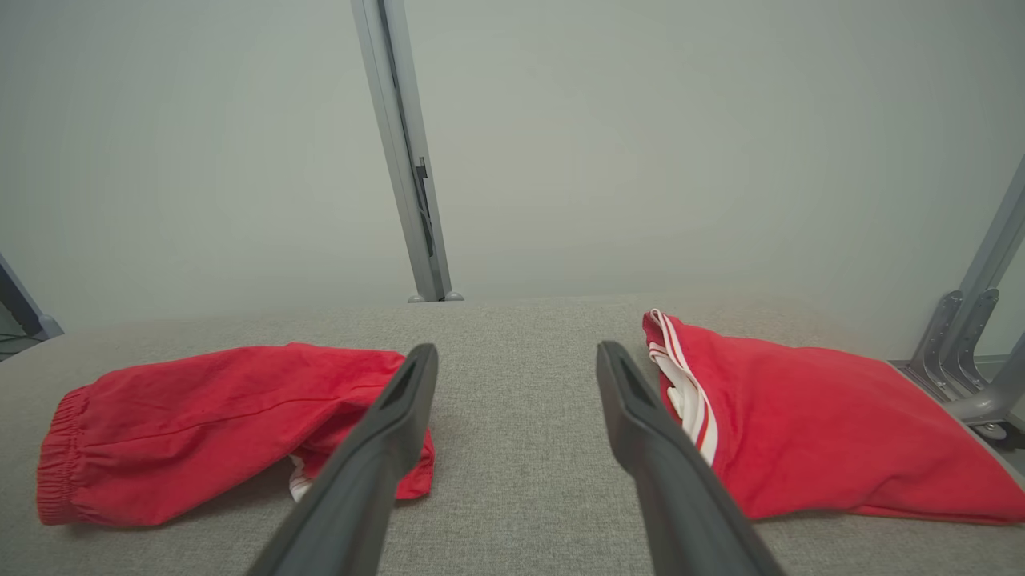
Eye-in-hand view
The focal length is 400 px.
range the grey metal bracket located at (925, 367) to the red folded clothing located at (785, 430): 84.8cm
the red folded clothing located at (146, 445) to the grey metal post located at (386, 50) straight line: 62.4cm
